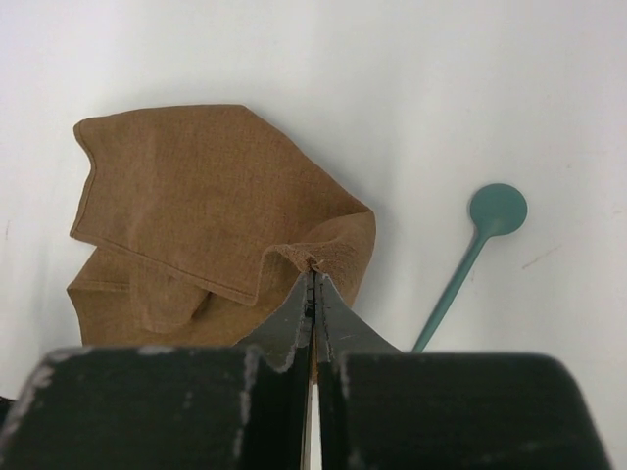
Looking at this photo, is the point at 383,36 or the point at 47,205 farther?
the point at 47,205

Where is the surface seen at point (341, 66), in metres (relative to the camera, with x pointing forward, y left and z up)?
(0.369, -0.026, 0.161)

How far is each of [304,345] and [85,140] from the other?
0.456 metres

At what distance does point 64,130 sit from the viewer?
483 millimetres

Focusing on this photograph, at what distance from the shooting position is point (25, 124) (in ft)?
1.669

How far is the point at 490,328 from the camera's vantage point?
11.64 inches

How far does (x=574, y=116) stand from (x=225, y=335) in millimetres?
355

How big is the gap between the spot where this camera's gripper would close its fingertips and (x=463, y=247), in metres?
0.202

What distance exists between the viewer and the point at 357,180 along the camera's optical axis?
0.347 meters

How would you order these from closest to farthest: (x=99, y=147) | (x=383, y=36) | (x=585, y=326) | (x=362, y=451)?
(x=362, y=451) → (x=585, y=326) → (x=383, y=36) → (x=99, y=147)

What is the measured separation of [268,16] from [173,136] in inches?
6.42

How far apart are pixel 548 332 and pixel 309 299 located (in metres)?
0.252

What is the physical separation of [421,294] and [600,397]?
0.467 ft

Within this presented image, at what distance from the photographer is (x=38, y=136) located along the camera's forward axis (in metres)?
0.497

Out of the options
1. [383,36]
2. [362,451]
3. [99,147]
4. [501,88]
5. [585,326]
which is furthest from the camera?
[99,147]

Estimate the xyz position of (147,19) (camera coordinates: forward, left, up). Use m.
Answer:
(0.462, 0.202, 0.259)

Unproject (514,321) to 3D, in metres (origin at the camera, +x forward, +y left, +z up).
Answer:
(0.291, -0.155, -0.069)

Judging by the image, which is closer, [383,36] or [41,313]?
[383,36]

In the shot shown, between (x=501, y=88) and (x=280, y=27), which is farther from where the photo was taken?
(x=280, y=27)

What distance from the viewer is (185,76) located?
1.409 ft

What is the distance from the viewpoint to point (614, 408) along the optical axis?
26.3 cm

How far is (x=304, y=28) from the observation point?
0.388 meters

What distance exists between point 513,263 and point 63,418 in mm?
319

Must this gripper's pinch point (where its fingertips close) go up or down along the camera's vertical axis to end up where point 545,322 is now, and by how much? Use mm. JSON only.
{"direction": "down", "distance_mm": 51}

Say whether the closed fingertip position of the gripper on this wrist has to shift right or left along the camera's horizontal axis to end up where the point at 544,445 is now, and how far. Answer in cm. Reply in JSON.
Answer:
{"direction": "right", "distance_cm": 1.9}

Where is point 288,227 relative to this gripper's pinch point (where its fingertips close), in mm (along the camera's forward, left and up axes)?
(212, 23, 22)

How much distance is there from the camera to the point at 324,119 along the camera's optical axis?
366 mm
